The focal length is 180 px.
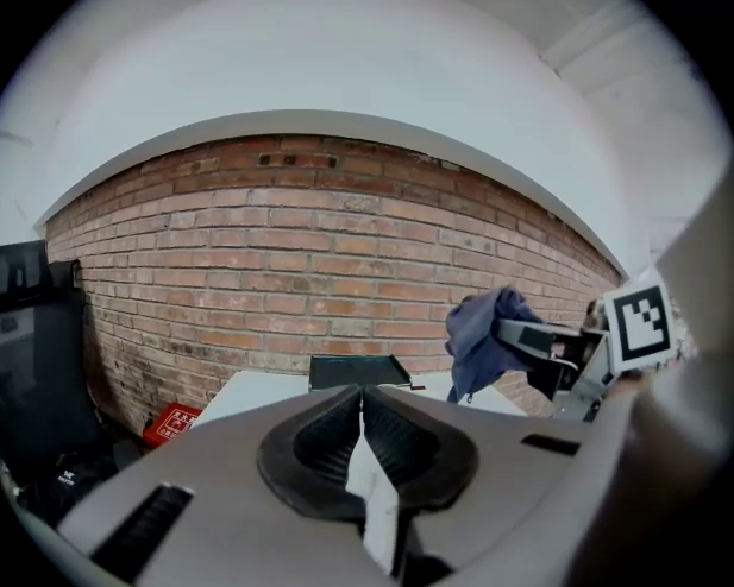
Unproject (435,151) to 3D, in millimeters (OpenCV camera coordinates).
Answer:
(194, -398, 411)

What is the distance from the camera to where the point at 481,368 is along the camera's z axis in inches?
7.42

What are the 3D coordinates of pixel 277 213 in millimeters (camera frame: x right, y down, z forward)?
(-241, -220, 434)

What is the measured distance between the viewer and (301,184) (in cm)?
43.4

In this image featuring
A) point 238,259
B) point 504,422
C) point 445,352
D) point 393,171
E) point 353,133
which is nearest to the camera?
point 504,422

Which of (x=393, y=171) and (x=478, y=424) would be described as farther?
(x=393, y=171)

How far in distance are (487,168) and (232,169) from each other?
760mm

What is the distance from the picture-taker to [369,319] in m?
0.514

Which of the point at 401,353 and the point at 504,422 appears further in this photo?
the point at 401,353

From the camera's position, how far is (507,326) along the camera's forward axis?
16.8cm

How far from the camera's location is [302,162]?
0.424m

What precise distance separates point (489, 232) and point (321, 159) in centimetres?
58.9

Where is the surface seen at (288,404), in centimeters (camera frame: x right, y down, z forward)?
(-3.9, 5.5, 7.5)

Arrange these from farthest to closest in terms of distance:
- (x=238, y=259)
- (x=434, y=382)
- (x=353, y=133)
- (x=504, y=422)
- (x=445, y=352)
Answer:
(x=445, y=352)
(x=434, y=382)
(x=238, y=259)
(x=353, y=133)
(x=504, y=422)

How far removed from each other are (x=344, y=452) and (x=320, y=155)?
23.93 inches

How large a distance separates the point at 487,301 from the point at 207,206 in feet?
2.276

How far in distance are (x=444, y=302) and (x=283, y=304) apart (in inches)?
19.07

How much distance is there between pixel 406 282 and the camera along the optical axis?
1.700ft

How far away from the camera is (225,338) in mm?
449

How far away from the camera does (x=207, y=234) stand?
40.4 centimetres

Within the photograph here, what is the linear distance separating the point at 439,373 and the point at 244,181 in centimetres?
87.5

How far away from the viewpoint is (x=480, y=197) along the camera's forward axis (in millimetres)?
524

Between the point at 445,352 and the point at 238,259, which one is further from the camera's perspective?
the point at 445,352
